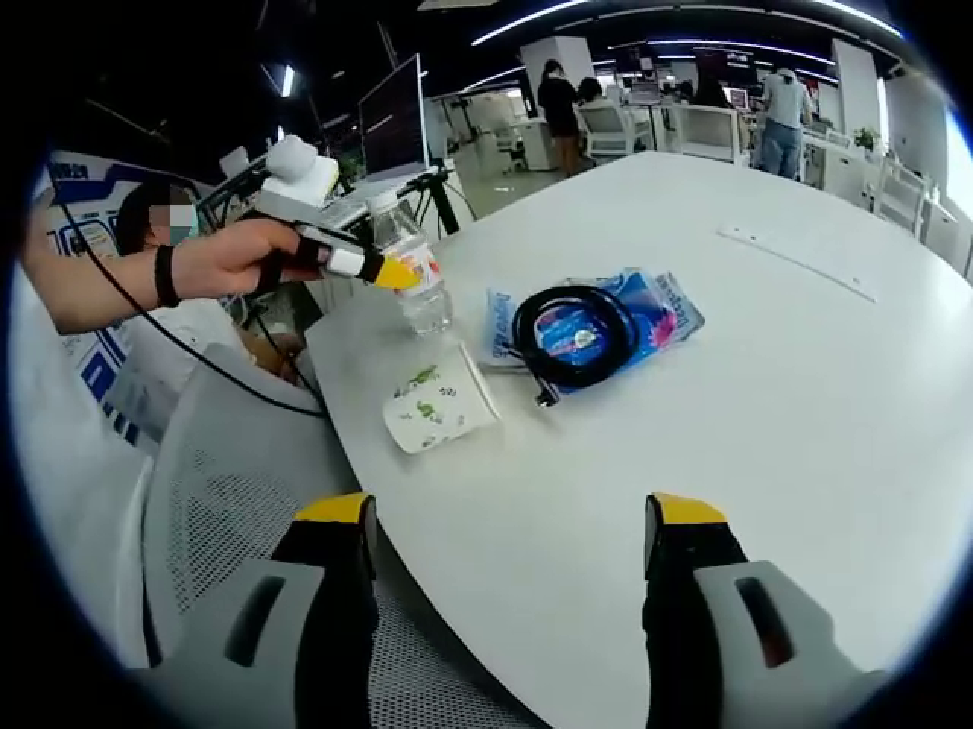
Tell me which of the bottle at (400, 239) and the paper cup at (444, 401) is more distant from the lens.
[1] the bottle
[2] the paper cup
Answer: 1
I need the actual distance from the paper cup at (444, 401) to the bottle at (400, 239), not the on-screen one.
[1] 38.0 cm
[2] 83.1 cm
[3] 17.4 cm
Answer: 3
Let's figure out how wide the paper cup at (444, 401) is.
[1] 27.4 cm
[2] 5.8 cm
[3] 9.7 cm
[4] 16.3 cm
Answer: 2
